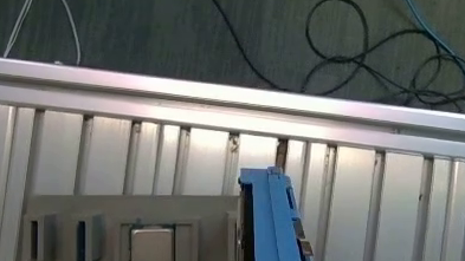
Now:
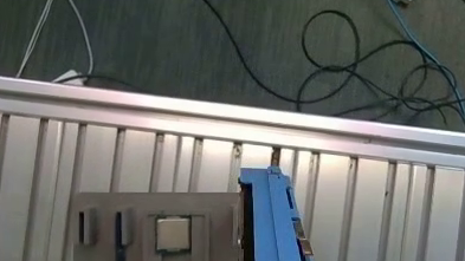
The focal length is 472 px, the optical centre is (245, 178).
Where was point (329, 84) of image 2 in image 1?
[335, 76]
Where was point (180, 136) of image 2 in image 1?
[162, 125]
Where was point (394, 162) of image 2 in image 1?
[430, 157]
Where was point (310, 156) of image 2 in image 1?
[325, 150]
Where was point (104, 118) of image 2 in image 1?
[67, 102]
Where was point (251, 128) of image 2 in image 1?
[250, 114]
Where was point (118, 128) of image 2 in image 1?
[85, 114]
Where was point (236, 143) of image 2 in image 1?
[231, 133]
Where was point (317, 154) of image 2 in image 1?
[334, 147]
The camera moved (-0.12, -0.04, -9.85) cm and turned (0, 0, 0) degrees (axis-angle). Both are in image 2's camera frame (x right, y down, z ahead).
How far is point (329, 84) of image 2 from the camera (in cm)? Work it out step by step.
Same point in image 1: (335, 76)
Lens distortion: small
Corrected for the turn = (335, 76) rotated by (0, 0, 0) degrees = (335, 76)
Shift in y = 76 - 84 = -8 px, too small to triangulate
Depth by eye ≈ 133.9 cm
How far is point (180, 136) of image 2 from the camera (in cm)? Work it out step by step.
Same point in image 1: (162, 125)
Lens distortion: small
Corrected for the turn = (162, 125) rotated by (0, 0, 0) degrees = (162, 125)
Shift in x = 162 - 180 = -18 px
Pixels from centre = 162 - 245 = -83 px
Depth = (focal length · move right - pixels from centre · move ahead) / shift = (472 · (-0.12) - (-83) · (-9.85)) / (-18) = (-56.64 - 817.55) / (-18) = -874.19 / (-18) = 48.6 cm
